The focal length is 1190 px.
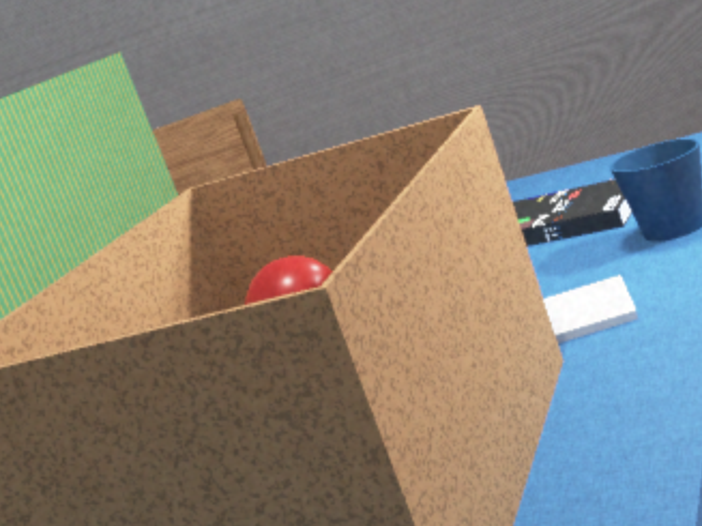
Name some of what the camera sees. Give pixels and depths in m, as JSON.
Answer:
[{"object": "cup", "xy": [664, 187], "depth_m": 1.119}, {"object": "tile", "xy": [591, 310], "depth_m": 1.018}]

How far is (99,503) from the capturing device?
25.58 inches

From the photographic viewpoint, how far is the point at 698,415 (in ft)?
2.58

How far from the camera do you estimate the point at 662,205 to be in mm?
1128

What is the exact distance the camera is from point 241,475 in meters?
0.62

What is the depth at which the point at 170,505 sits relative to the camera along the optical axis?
2.089 feet

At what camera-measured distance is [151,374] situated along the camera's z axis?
611 millimetres
